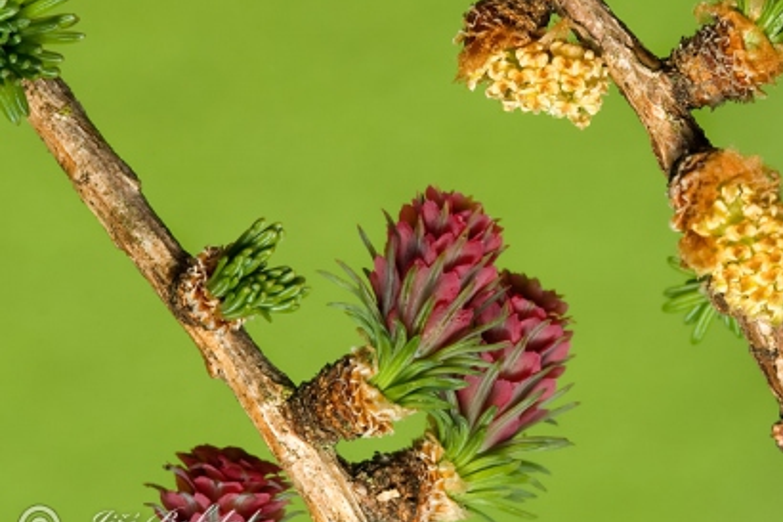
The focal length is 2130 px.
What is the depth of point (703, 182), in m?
0.14
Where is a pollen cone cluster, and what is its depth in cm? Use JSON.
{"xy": [740, 234], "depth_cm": 14.0}
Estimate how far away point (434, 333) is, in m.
0.14
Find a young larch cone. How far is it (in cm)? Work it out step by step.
Location: (507, 400)
Edges: (476, 509), (539, 283)
Apparent size = √((539 - 476)² + (509 - 283)²) = 235 px
Actual size ≈ 1.6 cm
Depth = focal length · actual size / apparent size = 2130 · 1.6 / 235 = 14.5 cm
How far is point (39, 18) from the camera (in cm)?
14.0
